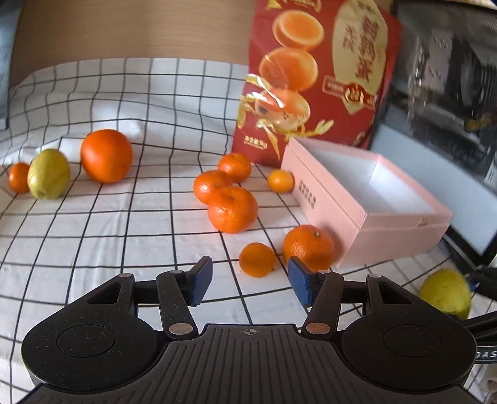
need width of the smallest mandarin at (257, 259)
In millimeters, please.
That'd be about 31 mm.
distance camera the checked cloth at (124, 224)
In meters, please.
0.215 m.
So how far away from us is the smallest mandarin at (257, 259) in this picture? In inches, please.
I'd estimate 7.4 in.
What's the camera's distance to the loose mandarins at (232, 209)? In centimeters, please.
The loose mandarins at (232, 209) sits about 21.3 cm away.
